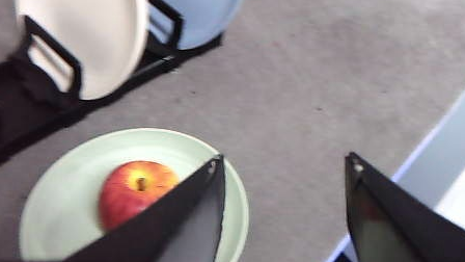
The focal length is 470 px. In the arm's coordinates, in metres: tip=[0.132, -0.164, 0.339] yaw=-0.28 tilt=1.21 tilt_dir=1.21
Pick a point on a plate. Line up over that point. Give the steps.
Plate: pixel (60, 204)
Where the gripper would land: below the picture
Error right in the picture ~ -0.152 m
Error up in the picture ~ 0.174 m
Picture right, in the arm's axes = (cos(yaw), sin(yaw)) = (cos(-0.28), sin(-0.28)) = (0.961, -0.276)
Picture up, in the arm's axes = (-sin(yaw), cos(yaw)) = (0.276, 0.961)
Move = error right * picture right + error up * picture up = -0.152 * (0.961, -0.276) + 0.174 * (0.276, 0.961) = (-0.098, 0.209) m
Goal = tip + move = (0.132, -0.164) + (-0.098, 0.209) = (0.034, 0.045) m
Distance to move = sqrt((-0.098)**2 + 0.209**2) = 0.231 m
Lined up to begin with (within 0.02 m)? 0.231 >= 0.02, so no
